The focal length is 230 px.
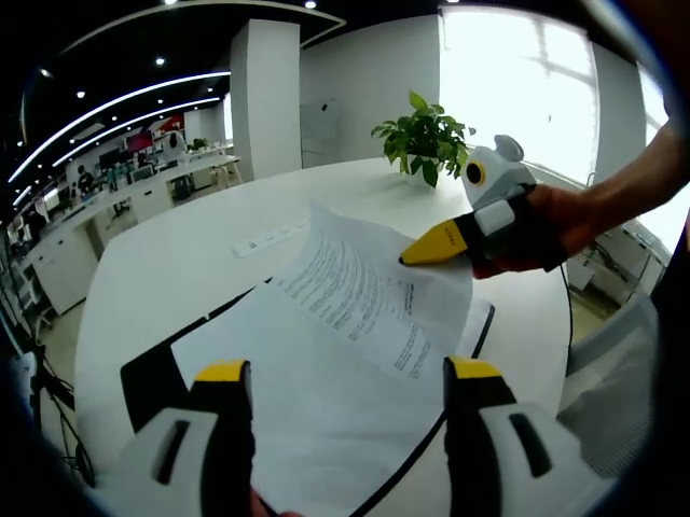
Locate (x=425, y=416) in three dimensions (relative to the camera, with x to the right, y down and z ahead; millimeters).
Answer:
(76, 154, 173)

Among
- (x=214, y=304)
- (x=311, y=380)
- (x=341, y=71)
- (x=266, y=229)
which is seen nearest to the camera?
(x=311, y=380)

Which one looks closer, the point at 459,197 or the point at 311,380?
the point at 311,380

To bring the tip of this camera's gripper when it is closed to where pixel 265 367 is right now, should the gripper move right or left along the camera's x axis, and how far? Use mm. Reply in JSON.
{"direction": "left", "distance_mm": 95}

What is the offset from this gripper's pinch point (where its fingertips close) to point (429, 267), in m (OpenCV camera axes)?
(0.056, -0.052, 0.042)

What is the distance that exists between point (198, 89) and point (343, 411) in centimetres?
740.2

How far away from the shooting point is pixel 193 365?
0.211 meters

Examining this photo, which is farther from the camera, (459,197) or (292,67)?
(292,67)

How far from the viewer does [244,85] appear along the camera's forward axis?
1.875m

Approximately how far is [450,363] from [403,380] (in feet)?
0.445

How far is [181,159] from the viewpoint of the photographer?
2.223m

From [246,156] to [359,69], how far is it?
1.857 m

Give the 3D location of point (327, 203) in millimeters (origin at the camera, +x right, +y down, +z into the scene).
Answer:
(-60, -165, 660)

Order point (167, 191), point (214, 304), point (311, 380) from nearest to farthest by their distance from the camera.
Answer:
1. point (311, 380)
2. point (214, 304)
3. point (167, 191)

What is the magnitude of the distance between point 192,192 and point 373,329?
16.021 feet

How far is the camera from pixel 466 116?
1.778 meters

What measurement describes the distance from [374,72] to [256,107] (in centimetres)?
149.7

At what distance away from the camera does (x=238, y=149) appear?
2467 millimetres

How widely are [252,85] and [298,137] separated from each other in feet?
3.227

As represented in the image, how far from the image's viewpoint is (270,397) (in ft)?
0.629

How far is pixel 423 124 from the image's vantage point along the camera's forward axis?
0.702 m

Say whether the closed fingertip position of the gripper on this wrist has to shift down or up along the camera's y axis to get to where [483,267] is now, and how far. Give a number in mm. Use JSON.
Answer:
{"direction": "up", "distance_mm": 50}

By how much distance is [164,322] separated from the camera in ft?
0.857

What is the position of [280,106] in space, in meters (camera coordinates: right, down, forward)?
(-0.825, -1.885, 2.263)

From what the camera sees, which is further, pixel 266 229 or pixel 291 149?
pixel 291 149

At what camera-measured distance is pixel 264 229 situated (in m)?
0.512

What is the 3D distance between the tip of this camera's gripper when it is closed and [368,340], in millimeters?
146
